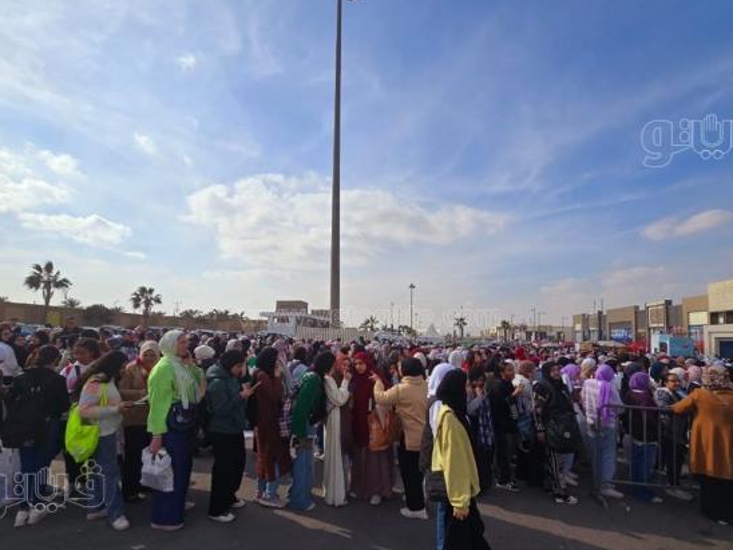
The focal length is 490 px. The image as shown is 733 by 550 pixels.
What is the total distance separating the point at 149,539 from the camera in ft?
14.9

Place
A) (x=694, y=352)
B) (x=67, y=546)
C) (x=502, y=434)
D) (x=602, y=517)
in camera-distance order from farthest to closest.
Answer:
(x=694, y=352)
(x=502, y=434)
(x=602, y=517)
(x=67, y=546)

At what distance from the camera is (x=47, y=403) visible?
16.2 feet

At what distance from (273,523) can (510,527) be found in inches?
95.9

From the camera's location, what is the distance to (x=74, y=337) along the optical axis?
38.4ft

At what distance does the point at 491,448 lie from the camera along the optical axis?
19.4 ft

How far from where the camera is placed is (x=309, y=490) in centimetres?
553

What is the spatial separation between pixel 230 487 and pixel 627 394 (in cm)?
540

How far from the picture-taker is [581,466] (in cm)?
763

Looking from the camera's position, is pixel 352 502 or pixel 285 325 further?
pixel 285 325

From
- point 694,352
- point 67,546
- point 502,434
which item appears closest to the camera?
point 67,546

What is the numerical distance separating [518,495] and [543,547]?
154 centimetres

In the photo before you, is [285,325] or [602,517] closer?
[602,517]

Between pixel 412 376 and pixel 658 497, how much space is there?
376cm

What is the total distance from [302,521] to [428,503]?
1.51m

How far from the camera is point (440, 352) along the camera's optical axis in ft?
45.3

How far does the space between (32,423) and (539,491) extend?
19.3ft

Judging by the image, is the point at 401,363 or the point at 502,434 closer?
the point at 401,363

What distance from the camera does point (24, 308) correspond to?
159 ft

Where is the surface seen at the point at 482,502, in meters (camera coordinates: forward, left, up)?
(5.81, -1.37, -2.71)

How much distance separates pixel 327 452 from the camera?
5.72m

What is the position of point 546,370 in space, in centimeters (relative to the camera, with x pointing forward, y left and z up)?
(625, -230, -122)

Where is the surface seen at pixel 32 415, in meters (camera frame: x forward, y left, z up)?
(4.85, 3.33, -1.41)
